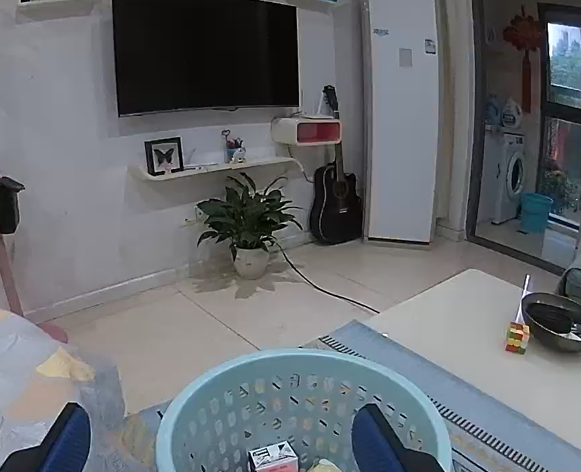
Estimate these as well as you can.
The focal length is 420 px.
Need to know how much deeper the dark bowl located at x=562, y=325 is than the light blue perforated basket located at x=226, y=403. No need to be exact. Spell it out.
Five hundred forty-four millimetres.

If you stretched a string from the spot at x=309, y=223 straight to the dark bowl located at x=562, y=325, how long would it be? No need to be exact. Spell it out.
One thousand nine hundred thirty-three millimetres.

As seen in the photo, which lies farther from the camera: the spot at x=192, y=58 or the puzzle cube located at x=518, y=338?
The spot at x=192, y=58.

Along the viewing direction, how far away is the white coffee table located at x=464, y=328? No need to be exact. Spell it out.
One thousand twelve millimetres.

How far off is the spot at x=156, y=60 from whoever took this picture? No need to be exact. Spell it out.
One thousand eight hundred one millimetres.

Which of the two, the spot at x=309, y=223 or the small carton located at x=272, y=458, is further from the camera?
The spot at x=309, y=223.

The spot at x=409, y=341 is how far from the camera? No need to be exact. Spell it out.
Nine hundred fifty-three millimetres.

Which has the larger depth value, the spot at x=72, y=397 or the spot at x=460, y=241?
The spot at x=460, y=241.

